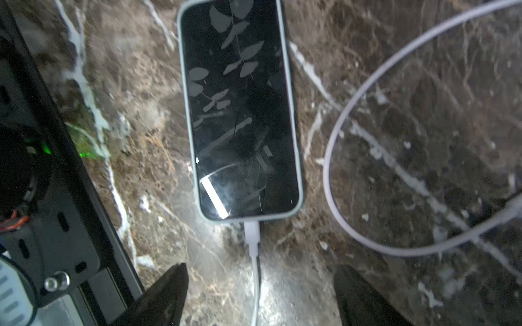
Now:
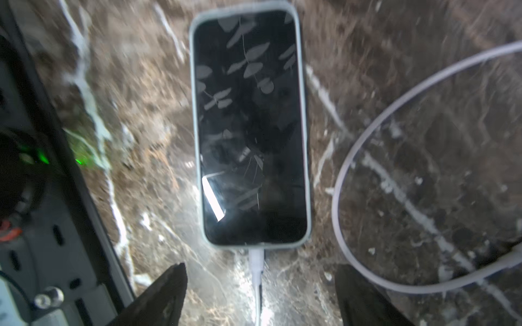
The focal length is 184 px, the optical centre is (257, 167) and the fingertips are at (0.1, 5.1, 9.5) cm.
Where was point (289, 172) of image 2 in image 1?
[279, 145]
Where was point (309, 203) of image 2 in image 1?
[300, 172]
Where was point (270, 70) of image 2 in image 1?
[255, 50]
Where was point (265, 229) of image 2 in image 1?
[259, 202]
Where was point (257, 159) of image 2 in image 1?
[247, 135]
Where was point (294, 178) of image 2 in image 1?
[284, 151]
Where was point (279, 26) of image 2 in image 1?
[261, 7]
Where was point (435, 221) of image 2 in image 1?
[427, 183]
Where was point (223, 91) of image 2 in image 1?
[211, 72]
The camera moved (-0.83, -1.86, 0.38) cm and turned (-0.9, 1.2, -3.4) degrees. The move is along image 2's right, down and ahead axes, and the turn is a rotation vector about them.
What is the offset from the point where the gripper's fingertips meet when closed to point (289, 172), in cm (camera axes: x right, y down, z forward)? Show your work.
In image 1: (279, 145)
Lens distortion: small, but non-square pixels can throw off triangulation
Estimated depth ≈ 12.2 cm
Right of the camera = (x - centre x) * depth / focal length = (289 - 257) * 12.2 / 184 = 2.1 cm
Down from the camera = (y - centre y) * depth / focal length = (172 - 167) * 12.2 / 184 = 0.3 cm
Offset = (right, down, depth) - fingertips = (2.1, 0.3, 12.2) - (0.1, 5.1, 9.5) = (2.0, -4.8, 2.7) cm
Would the fingertips close on that exact spot? no
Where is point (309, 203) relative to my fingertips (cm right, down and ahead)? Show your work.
In image 1: (300, 172)
Lens distortion: small
With the camera's turn undone = (300, 172) rotated by (0.9, -1.2, 3.4) degrees = (296, 172)
Parallax in y = 172 - 203 = -31 px
Pixels from centre = 172 - 167 = 5 px
Depth = (focal length * move down - pixels from centre * move ahead) / parallax = (184 * (-1.86) - 5 * 0.38) / (-31) = (-342.24 - 1.9) / (-31) = -344.14 / (-31) = 11.1 cm
Right of the camera ≈ 3.1 cm
Down from the camera ≈ 2.0 cm
Offset = (right, down, depth) - fingertips = (3.1, 2.0, 11.1) - (0.1, 5.1, 9.5) = (3.0, -3.1, 1.6) cm
Would the fingertips close on that exact spot? no
